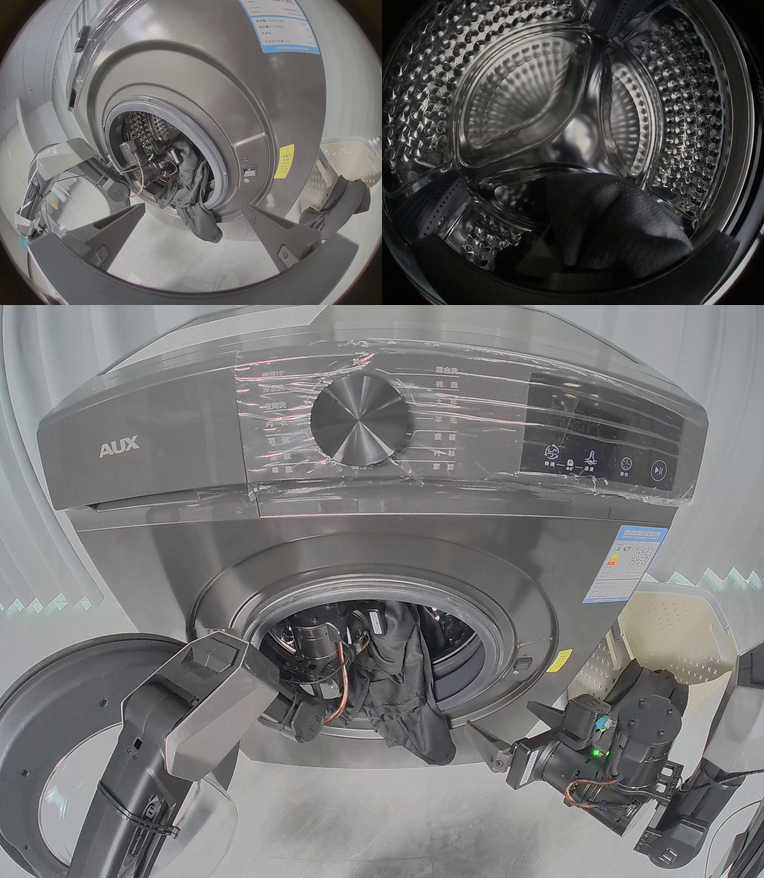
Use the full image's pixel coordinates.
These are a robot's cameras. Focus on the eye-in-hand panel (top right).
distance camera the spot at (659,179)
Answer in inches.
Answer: I'd estimate 9.0 inches.
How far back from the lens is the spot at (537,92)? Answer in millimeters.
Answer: 146 millimeters, roughly.
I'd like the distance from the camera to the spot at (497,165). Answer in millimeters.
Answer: Roughly 174 millimeters.
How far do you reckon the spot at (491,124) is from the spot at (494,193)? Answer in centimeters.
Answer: They're about 15.2 centimeters apart.
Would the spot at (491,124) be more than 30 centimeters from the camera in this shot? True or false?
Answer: false
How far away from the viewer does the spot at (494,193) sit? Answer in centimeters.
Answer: Looks like 18.7 centimeters.
